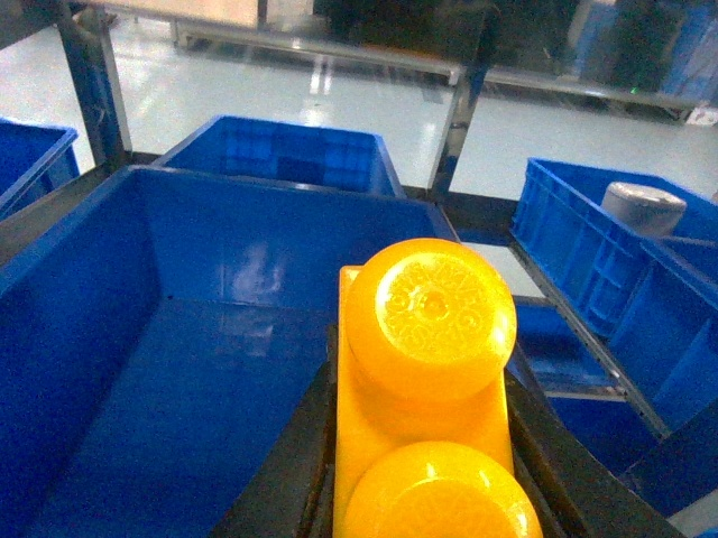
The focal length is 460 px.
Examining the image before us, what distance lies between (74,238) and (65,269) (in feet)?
0.10

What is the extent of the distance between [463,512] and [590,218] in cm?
75.3

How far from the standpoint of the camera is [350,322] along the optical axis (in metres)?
0.07

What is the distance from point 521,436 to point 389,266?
3.4 centimetres

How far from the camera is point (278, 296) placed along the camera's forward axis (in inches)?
22.97

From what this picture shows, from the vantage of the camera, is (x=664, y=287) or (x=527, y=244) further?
(x=527, y=244)

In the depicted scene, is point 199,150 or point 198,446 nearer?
point 198,446

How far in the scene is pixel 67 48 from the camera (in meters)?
0.76

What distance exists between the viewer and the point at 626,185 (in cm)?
92.3

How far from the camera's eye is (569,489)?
62 mm

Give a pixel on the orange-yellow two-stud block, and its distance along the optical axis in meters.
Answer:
(426, 371), 0.065 meters

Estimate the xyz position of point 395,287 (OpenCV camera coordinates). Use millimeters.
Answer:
(4, 2, 70)

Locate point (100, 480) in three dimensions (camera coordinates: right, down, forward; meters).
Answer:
(-0.221, 0.168, 0.367)

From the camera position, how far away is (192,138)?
719 mm

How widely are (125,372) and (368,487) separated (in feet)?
1.56

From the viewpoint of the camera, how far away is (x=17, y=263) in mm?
317

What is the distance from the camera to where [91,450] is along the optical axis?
38.8cm

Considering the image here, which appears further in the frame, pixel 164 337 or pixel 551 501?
pixel 164 337
